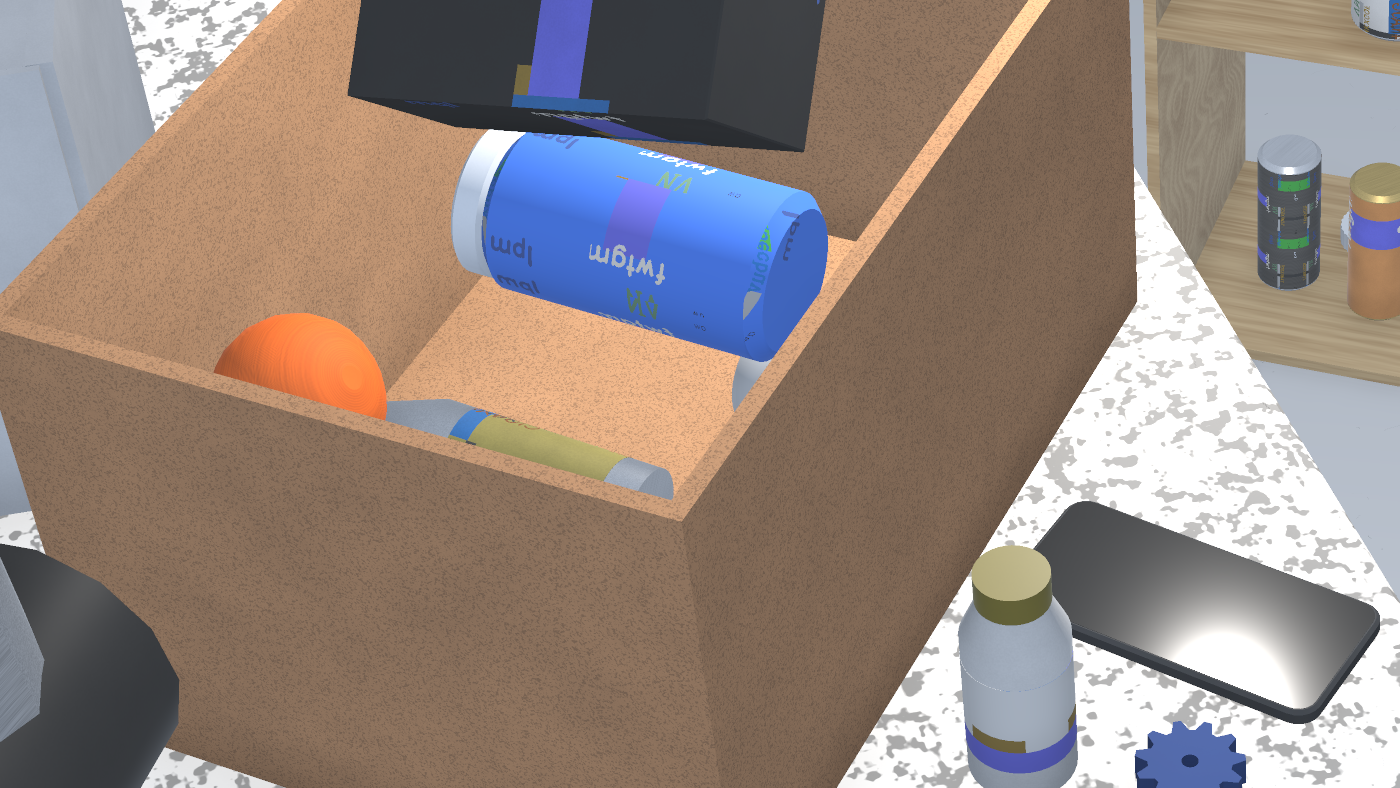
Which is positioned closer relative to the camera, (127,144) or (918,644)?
(918,644)

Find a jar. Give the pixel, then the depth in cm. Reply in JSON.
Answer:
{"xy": [641, 238], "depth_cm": 144.7}

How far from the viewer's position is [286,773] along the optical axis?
1.418 metres

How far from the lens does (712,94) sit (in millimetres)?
1352

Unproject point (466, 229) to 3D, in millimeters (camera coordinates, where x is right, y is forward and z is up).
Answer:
(-98, 1486, 69)

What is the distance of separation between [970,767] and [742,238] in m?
0.232

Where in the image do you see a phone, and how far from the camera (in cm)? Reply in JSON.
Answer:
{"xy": [1204, 612], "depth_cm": 143.4}

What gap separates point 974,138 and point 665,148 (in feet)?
1.072

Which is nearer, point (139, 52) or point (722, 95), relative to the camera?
point (722, 95)

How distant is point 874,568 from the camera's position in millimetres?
1374

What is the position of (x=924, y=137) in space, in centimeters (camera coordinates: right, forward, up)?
(10.1, 158.1, 11.5)

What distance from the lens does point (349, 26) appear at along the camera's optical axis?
4.899ft

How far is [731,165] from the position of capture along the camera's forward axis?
64.97 inches

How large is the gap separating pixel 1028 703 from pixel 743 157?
390mm

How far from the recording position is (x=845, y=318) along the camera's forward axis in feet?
4.219

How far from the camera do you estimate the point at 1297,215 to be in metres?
2.960

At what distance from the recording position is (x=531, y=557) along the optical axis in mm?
1249

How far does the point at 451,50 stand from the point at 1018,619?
0.327 m

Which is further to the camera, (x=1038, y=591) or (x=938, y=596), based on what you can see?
(x=938, y=596)
